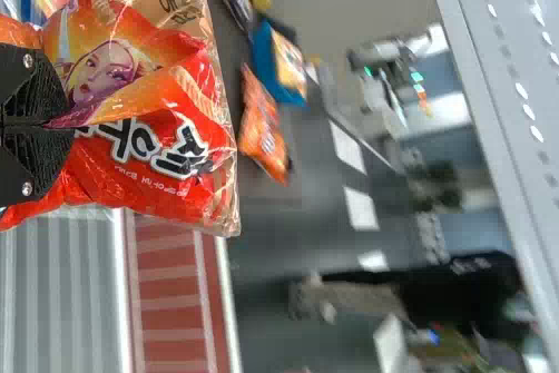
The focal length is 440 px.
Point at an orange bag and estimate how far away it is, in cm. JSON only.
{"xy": [261, 140], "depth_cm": 123.3}
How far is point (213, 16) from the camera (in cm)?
128.7
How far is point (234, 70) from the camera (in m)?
1.311
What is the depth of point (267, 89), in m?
1.438
